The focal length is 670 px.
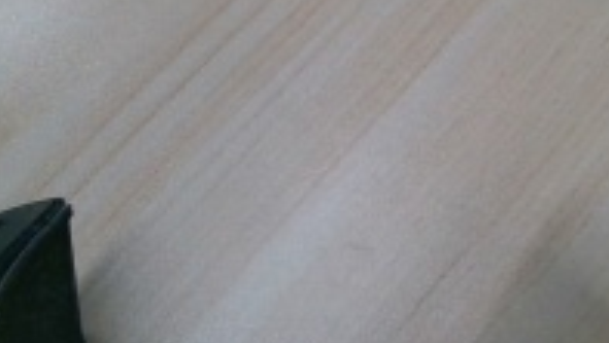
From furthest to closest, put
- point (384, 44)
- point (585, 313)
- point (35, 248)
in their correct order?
point (384, 44), point (585, 313), point (35, 248)

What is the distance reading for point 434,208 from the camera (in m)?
0.115

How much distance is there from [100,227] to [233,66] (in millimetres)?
40

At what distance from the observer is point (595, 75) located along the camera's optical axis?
0.421 feet

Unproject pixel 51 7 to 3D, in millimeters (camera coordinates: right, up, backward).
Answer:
(-52, 33, -136)

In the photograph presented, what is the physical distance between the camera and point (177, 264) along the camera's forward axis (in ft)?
0.360

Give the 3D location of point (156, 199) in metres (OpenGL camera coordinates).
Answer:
(-0.026, -0.005, -0.115)

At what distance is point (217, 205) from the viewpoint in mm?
115

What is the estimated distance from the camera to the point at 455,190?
11.6 cm

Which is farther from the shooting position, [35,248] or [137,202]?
[137,202]

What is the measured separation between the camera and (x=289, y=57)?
13.0 cm

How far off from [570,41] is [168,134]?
0.261 feet

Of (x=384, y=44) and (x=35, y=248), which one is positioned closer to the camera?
(x=35, y=248)

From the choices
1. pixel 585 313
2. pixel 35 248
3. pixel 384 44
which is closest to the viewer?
pixel 35 248

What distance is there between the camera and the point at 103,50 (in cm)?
13.1

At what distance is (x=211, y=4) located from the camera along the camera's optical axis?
0.137m

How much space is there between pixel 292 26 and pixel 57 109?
4.8 centimetres

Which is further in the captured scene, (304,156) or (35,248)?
(304,156)

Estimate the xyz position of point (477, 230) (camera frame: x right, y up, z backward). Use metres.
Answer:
(0.029, -0.010, -0.113)

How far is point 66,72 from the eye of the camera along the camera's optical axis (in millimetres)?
128

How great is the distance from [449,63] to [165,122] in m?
0.055

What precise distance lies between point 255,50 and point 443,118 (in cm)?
3.8

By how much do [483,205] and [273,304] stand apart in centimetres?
4.0
